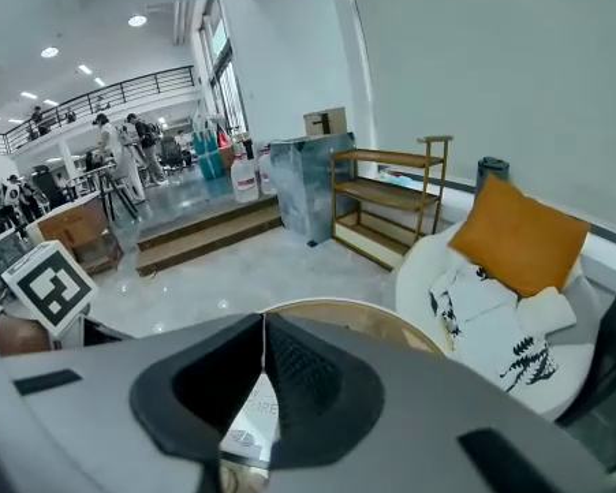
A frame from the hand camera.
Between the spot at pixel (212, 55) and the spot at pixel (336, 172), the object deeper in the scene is the spot at pixel (212, 55).
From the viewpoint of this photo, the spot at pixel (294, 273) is 4.6 ft away.
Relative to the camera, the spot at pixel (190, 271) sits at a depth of 4.9 ft.
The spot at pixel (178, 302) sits 3.9 ft from the camera.
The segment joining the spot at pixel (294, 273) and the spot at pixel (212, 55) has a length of 19.4 ft.
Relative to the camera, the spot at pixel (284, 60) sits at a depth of 5.2 ft.
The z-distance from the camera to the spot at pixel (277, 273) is 4.6 ft.
